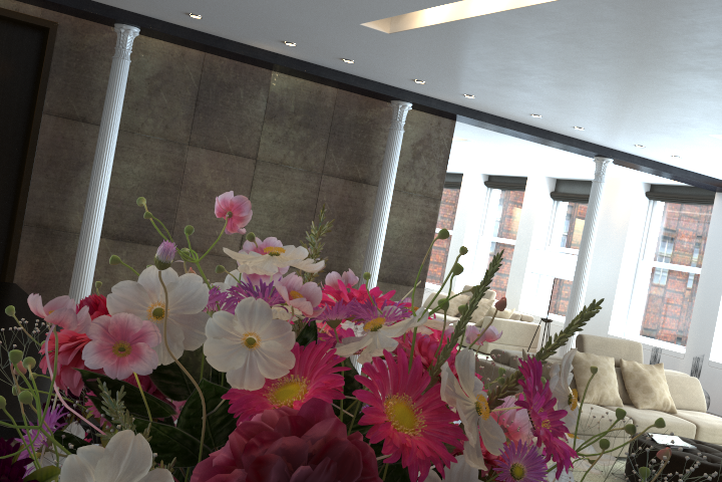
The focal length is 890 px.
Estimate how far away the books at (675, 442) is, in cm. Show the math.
Edges: (651, 438), (694, 445)
Real size ≈ 32.5 cm
Size in pixels = √((694 − 651)² + (445 − 438)²) = 44 px
Depth = focal length × real size / size in pixels = 890 × 32.5 / 44 = 657.4 cm
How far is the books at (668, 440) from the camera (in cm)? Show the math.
Edges: (648, 433), (693, 448)
Real size ≈ 35.2 cm
Size in pixels = √((693 − 648)² + (448 − 433)²) = 47 px
Depth = focal length × real size / size in pixels = 890 × 35.2 / 47 = 666.6 cm
